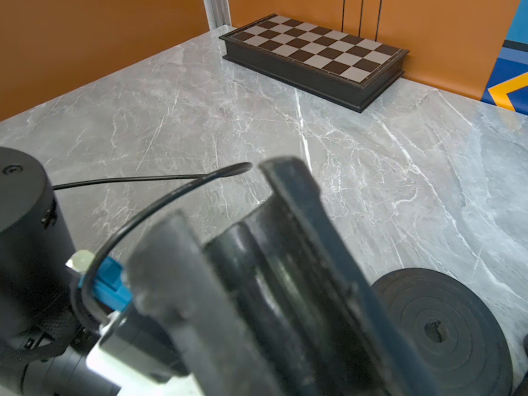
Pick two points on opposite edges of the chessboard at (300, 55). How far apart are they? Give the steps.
True size ~ 31.9 cm
Edge pixels: (227, 33), (390, 83)
Size in the image = sqrt((390 - 227)**2 + (83 - 33)**2) = 170 px
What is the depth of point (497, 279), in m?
0.280
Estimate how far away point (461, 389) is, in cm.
20.4
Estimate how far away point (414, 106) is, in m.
0.480
